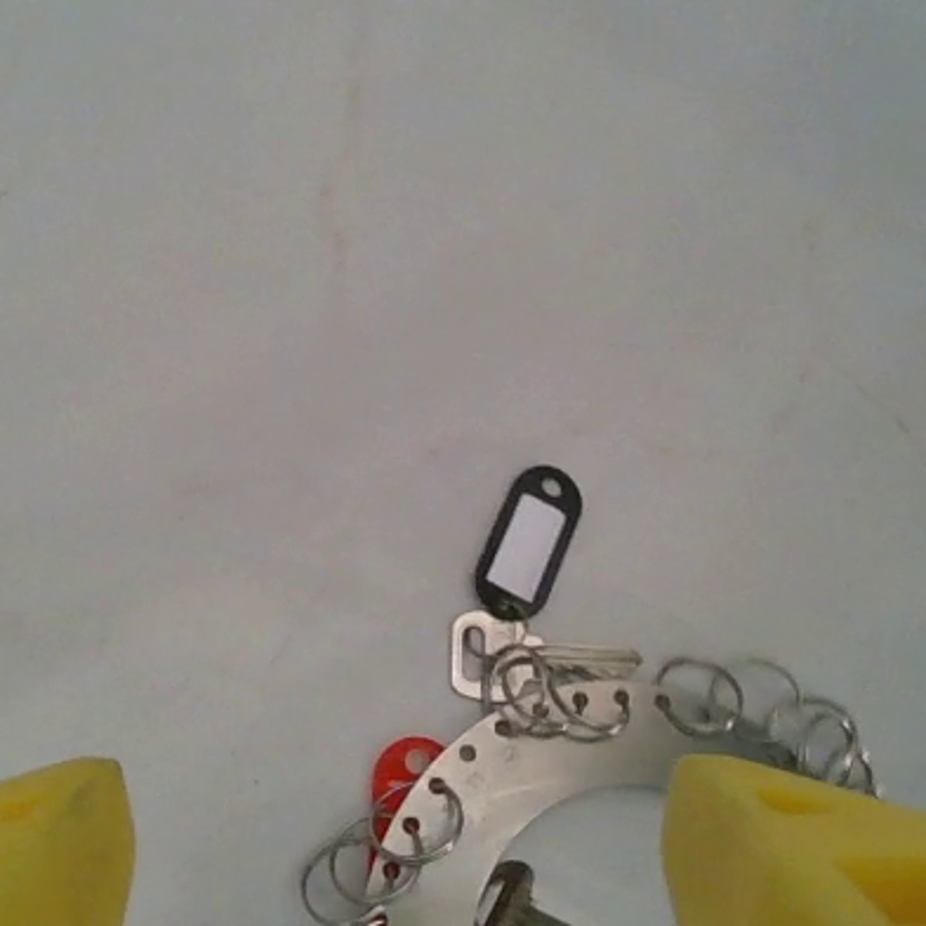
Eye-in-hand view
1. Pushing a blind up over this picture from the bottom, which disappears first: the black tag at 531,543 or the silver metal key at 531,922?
The silver metal key
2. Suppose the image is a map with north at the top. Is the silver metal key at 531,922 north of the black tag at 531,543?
No
